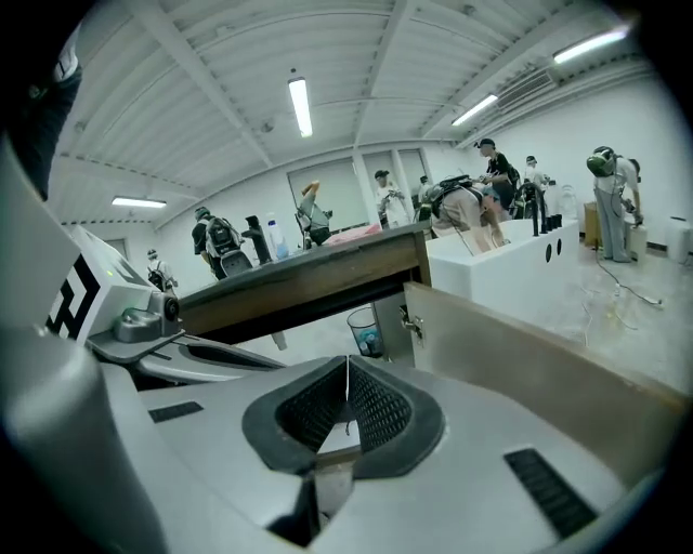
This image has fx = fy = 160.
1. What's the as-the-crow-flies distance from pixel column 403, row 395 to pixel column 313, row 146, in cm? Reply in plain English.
The straight-line distance between pixel column 403, row 395 and pixel column 313, row 146 is 410 centimetres.
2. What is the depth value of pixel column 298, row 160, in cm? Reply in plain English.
Pixel column 298, row 160 has a depth from the camera of 314 centimetres.
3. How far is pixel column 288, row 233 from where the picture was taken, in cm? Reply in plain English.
The camera's distance to pixel column 288, row 233 comes out to 343 centimetres.
